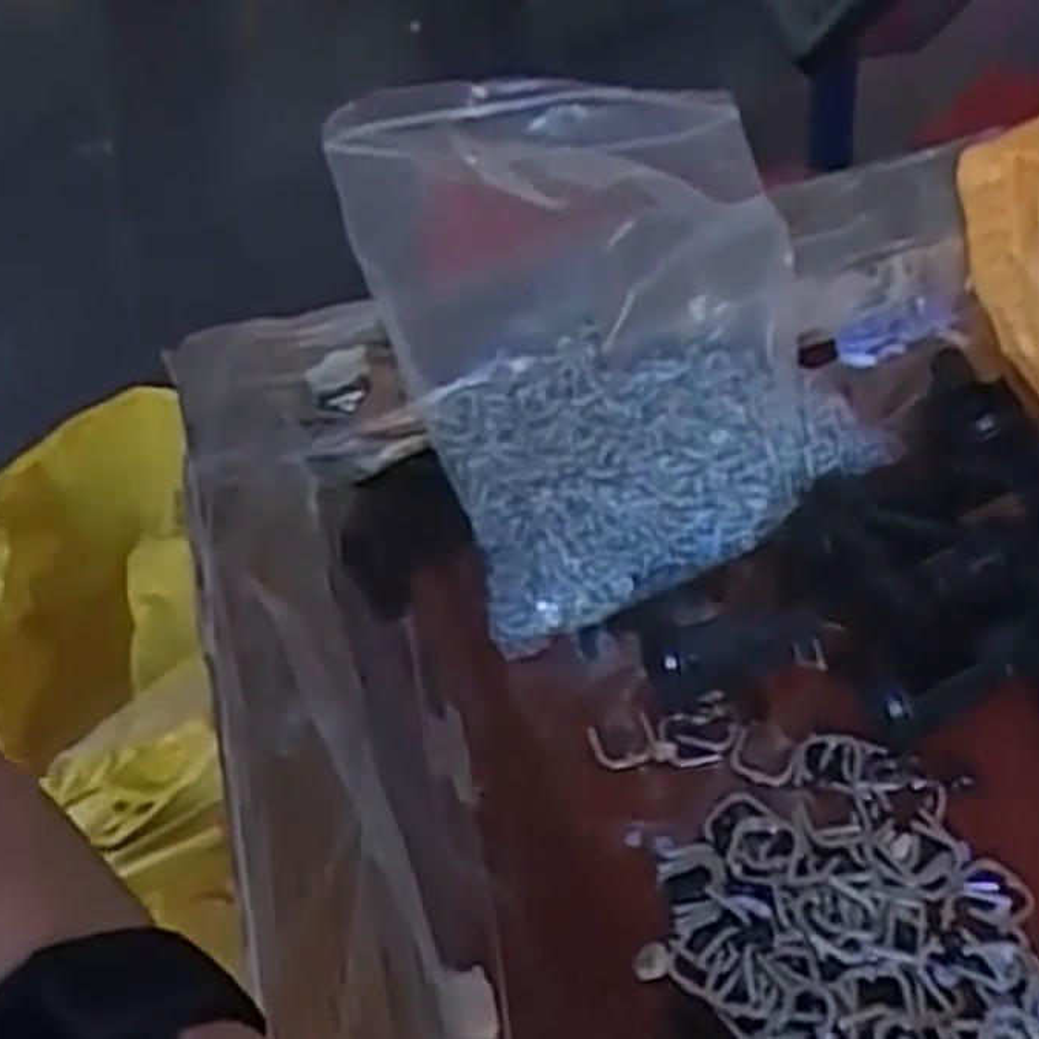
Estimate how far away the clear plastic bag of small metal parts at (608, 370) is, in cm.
45.5
